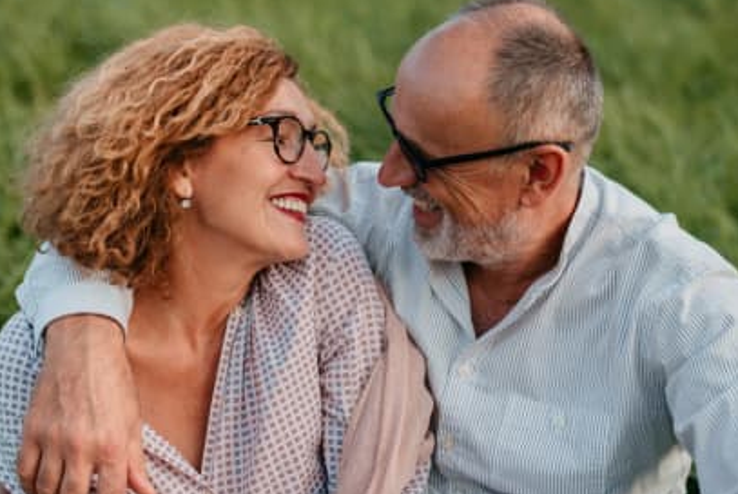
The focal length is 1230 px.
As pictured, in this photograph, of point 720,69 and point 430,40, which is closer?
point 430,40

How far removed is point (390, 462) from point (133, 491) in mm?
487

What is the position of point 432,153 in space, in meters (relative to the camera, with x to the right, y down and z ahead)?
(0.13, -0.19, 2.46)

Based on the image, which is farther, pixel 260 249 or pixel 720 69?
pixel 720 69

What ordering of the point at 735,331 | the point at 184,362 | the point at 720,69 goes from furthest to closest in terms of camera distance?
1. the point at 720,69
2. the point at 184,362
3. the point at 735,331

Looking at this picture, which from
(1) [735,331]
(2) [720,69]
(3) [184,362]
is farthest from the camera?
(2) [720,69]

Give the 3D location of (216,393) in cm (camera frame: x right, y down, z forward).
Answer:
(-30, 29, 248)

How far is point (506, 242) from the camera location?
2.49m

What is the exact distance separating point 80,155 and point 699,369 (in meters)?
1.24

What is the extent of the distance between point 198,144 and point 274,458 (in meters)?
0.64

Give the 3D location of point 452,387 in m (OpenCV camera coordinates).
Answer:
(0.17, 0.29, 2.53)

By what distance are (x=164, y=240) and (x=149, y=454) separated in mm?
422

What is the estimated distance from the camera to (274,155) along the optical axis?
97.0 inches

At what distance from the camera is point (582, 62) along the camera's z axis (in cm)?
246

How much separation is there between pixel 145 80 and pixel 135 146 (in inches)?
5.4

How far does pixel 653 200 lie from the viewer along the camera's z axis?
416 centimetres

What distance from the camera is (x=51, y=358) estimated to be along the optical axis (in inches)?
89.2

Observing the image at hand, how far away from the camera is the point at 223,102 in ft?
7.88

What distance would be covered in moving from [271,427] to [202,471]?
17 cm

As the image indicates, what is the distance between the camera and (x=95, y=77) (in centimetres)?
249

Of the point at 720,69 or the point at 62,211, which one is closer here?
the point at 62,211

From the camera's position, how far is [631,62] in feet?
21.7

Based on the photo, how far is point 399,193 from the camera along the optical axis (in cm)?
286
